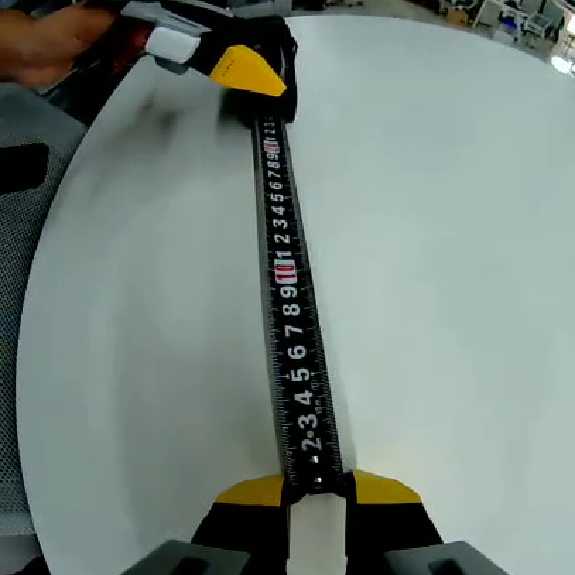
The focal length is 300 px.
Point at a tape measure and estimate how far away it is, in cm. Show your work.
Location: (297, 368)
Edges: (264, 310), (315, 302)
Span in the image = sqrt((315 - 264)**2 + (310 - 302)**2) = 52 px
Physical span ~ 2.2 cm
Depth = focal length * physical span / span in the image = 300 * 2.2 / 52 = 12.7 cm
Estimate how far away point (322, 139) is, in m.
0.182
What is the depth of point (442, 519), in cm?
11.8
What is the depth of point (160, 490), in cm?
12.3
